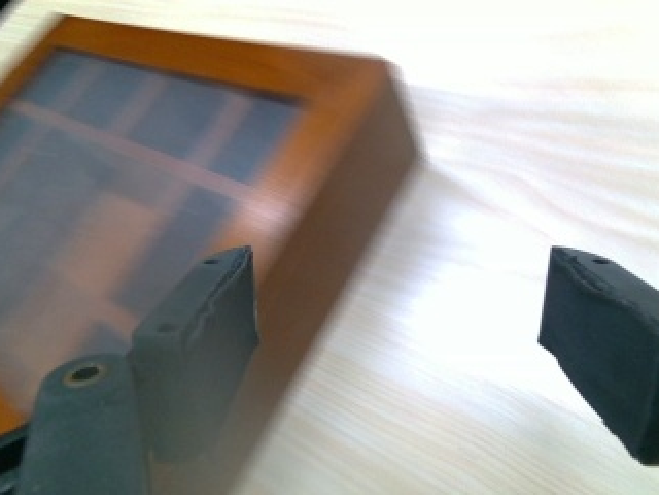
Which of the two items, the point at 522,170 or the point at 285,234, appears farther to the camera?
the point at 522,170

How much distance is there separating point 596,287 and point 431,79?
181 millimetres

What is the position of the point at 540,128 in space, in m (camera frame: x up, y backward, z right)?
(0.053, -0.194, 0.095)

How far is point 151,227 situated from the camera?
0.200 m

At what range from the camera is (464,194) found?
196 millimetres

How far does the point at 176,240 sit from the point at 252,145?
5.1 centimetres

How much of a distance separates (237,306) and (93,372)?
29mm

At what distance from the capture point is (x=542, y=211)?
17.8cm

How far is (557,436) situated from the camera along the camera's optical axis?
14.4 centimetres

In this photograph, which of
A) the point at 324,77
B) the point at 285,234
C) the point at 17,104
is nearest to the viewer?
the point at 285,234

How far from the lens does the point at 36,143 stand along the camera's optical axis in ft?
0.859

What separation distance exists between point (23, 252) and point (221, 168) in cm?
11.3

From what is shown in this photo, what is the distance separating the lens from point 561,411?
0.146 meters

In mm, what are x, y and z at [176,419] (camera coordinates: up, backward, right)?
(-27, -71, -24)

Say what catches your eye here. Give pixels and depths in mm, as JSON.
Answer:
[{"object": "box", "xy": [169, 186], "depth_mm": 206}]

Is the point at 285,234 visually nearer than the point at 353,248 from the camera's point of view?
Yes

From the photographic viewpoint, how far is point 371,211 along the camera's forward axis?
0.194 m

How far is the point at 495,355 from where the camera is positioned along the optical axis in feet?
0.533
